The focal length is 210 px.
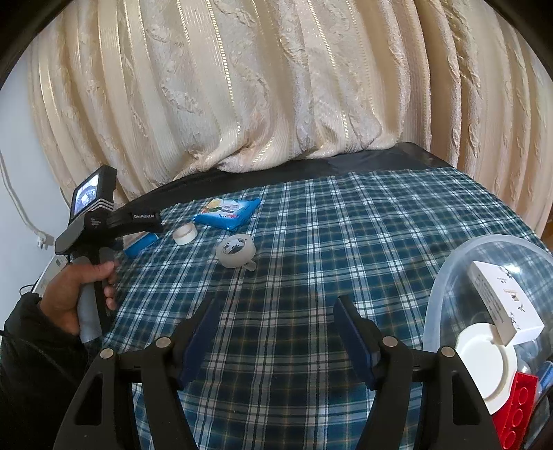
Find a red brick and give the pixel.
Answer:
(515, 412)

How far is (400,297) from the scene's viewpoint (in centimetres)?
15.1

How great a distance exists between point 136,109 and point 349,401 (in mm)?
685

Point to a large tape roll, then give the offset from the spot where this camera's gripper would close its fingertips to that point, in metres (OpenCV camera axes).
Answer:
[235,249], offset (-0.047, -0.030, 0.103)

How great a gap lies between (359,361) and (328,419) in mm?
67

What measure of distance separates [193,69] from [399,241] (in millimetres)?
515

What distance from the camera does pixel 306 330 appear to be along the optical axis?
152 mm

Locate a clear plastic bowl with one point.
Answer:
(446, 277)

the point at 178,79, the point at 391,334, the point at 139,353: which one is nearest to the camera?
the point at 139,353

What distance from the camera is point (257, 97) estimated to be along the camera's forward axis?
391 millimetres

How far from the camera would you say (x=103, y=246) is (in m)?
0.190

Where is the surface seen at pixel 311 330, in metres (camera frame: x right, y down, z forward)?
(0.026, 0.066, 0.150)

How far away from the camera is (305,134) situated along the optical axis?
0.366 metres

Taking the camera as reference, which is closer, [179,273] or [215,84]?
[179,273]

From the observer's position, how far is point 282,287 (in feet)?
0.622

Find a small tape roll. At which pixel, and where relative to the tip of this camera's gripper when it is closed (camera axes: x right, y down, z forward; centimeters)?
(185,234), offset (-13.1, -4.9, 15.2)

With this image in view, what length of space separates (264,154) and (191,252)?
0.901ft

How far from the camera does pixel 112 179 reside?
214mm

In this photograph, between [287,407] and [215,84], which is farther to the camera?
[215,84]

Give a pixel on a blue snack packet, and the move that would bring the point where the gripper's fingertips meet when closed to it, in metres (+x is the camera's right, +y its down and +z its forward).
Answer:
(226, 210), offset (-0.071, -0.081, 0.154)

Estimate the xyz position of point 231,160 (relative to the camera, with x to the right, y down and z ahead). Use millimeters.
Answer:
(-105, -188, 447)

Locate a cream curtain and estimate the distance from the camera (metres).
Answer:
(276, 87), 0.364 metres

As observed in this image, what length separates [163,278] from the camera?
236 mm
